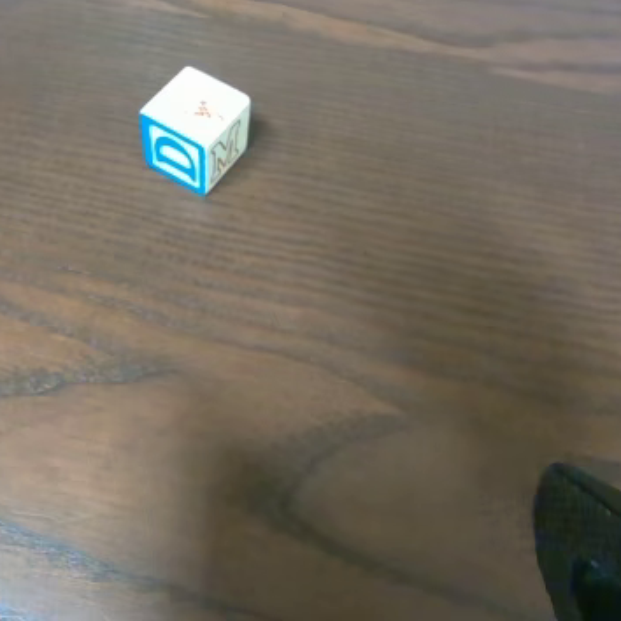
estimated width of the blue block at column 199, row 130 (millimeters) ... 42
